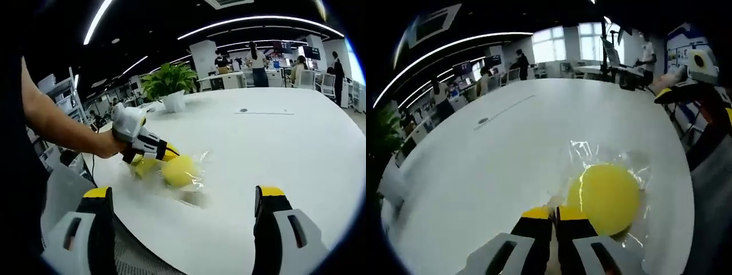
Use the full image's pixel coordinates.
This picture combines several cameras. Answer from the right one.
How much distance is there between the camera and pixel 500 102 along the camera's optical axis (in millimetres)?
489

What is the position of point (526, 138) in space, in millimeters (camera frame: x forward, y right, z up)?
(251, -59, 21)

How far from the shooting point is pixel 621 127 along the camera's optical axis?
251mm

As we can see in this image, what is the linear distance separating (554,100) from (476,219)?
40.1 cm

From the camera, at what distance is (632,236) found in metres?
0.09

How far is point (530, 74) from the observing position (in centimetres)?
336.2

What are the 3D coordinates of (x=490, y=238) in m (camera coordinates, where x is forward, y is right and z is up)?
(0.104, -0.082, -0.113)

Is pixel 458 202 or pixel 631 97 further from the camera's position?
pixel 631 97

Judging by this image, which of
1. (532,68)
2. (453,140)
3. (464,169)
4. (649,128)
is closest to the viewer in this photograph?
(464,169)

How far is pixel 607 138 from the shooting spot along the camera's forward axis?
0.23 metres

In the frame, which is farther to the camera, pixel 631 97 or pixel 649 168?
pixel 631 97

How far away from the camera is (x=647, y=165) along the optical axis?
163mm

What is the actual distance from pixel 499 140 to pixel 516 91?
1.535 feet

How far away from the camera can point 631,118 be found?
0.913 ft

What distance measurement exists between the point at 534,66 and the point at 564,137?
4.31 metres

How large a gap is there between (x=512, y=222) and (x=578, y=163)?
12.9 cm

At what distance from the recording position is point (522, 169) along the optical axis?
19.0cm

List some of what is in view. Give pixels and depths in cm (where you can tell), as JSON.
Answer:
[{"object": "white worktop", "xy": [508, 160], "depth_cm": 20.7}, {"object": "clear plastic bag", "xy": [635, 166]}]
